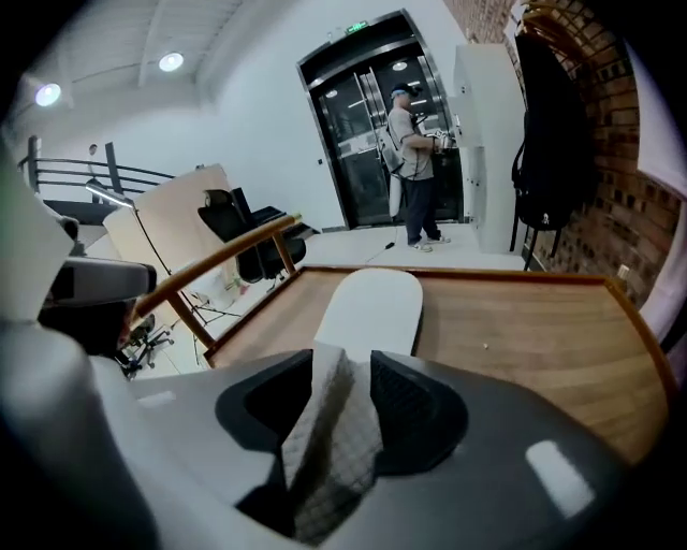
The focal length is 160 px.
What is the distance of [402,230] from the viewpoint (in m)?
2.252

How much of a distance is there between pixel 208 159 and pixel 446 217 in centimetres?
538.4

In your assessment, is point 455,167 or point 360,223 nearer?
point 455,167

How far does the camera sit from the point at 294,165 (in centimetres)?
259.5

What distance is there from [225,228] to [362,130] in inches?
92.59

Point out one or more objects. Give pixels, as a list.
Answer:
- shelf [537, 333]

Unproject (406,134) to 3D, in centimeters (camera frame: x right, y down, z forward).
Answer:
(52.4, -109.9, 100.6)

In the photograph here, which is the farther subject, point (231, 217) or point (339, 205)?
point (339, 205)

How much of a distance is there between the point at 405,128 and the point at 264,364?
5.239 feet

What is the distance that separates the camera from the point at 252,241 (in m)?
0.293

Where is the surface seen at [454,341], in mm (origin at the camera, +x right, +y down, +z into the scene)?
(129, 77, 154)

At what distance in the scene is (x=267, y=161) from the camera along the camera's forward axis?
2.687 meters

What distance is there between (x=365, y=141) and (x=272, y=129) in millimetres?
1774

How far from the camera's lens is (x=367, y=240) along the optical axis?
230.0 centimetres

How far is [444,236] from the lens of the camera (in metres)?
1.628

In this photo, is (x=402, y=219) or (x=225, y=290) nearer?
(x=225, y=290)

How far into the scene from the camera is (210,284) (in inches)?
69.46

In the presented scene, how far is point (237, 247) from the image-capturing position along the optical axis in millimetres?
267
